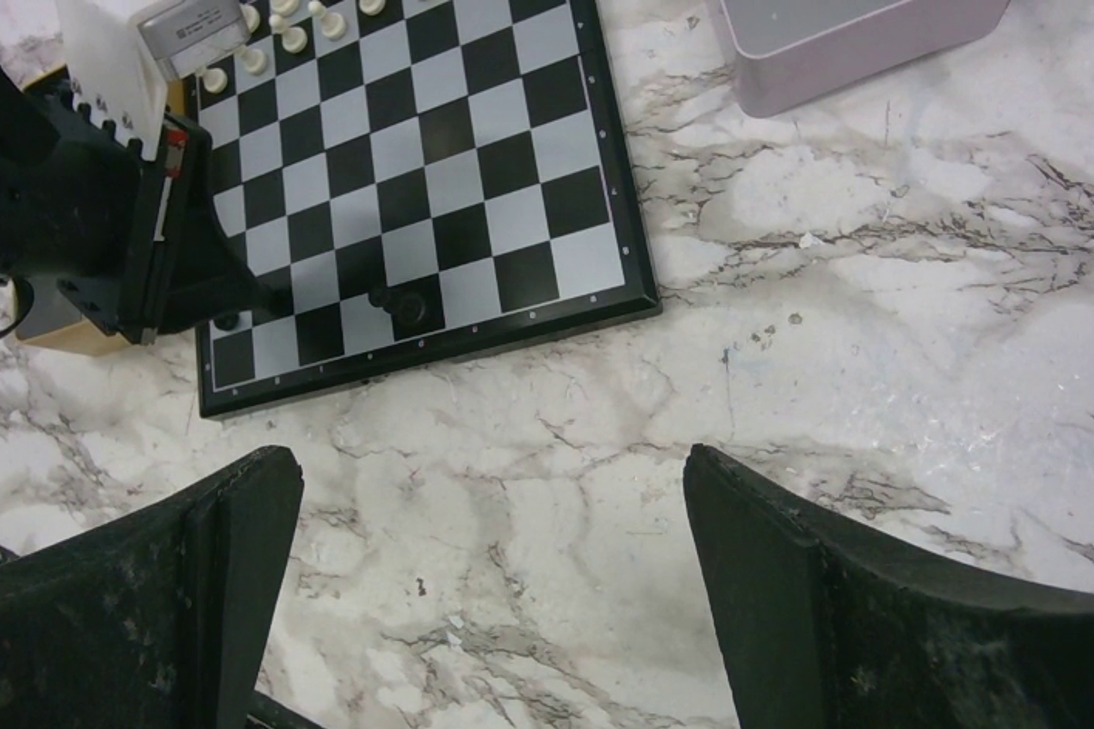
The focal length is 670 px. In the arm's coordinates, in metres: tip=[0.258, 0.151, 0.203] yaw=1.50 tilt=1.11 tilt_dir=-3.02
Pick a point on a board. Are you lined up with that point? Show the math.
Board: at (419, 176)
Going straight down, the gripper lands at: (645, 488)
Error right in the picture ≈ -0.112 m
Error up in the picture ≈ 0.172 m
Picture right, in the arm's axes = (cos(yaw), sin(yaw)) = (cos(1.50), sin(1.50)) = (0.071, 0.997)
Picture up, in the arm's axes = (-sin(yaw), cos(yaw)) = (-0.997, 0.071)
Move = error right × picture right + error up × picture up = -0.112 × (0.071, 0.997) + 0.172 × (-0.997, 0.071) = (-0.179, -0.099) m
Goal = tip + move = (0.258, 0.151) + (-0.179, -0.099) = (0.079, 0.052) m
Distance to move = √((-0.179)² + (-0.099)²) = 0.205 m
Lined up (within 0.02 m)? 0.205 ≥ 0.02, so no
